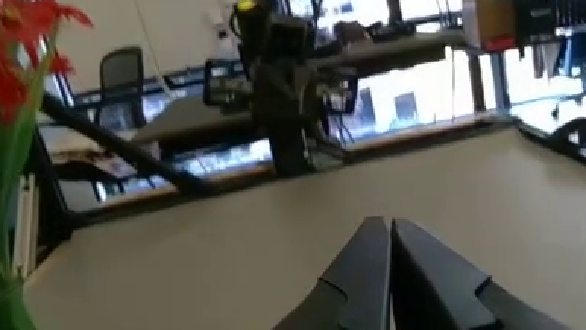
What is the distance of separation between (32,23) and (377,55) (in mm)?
931

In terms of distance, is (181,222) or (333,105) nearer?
(333,105)

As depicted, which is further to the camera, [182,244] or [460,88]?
[460,88]

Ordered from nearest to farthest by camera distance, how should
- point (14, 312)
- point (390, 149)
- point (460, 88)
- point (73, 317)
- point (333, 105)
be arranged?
point (14, 312) → point (73, 317) → point (333, 105) → point (390, 149) → point (460, 88)

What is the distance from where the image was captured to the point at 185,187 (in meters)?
0.807

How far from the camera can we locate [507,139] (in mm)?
750

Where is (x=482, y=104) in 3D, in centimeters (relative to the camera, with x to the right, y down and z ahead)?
(111.0, -35.6, 277.5)

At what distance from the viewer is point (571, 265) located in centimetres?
40.4

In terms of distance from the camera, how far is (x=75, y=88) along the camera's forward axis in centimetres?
326.1

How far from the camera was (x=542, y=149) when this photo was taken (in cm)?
66.8

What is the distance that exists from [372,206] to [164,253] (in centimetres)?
26.7

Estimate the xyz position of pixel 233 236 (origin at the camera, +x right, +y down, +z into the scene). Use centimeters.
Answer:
(-7.4, 9.0, 63.8)

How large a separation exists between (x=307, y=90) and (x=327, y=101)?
0.032m

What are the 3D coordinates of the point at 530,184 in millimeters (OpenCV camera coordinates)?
(292, 25, 575)

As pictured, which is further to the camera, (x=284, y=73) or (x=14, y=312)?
(x=284, y=73)

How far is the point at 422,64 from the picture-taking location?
44.73 inches

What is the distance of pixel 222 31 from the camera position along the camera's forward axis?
3290 mm

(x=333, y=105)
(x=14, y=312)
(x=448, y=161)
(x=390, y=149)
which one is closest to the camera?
(x=14, y=312)

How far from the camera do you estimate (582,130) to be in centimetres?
65.7

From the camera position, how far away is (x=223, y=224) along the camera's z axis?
0.684 m

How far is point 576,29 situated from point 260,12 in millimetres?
2280

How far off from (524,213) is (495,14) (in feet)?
6.996

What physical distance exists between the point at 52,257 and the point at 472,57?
242.8 centimetres
